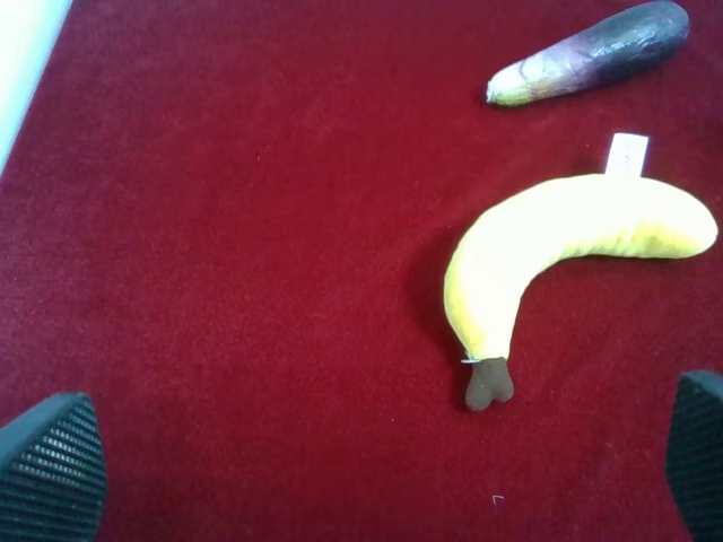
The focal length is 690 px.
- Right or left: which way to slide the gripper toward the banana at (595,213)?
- For the banana at (595,213), it's right.
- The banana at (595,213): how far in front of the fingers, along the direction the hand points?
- Something like 27.5 cm.
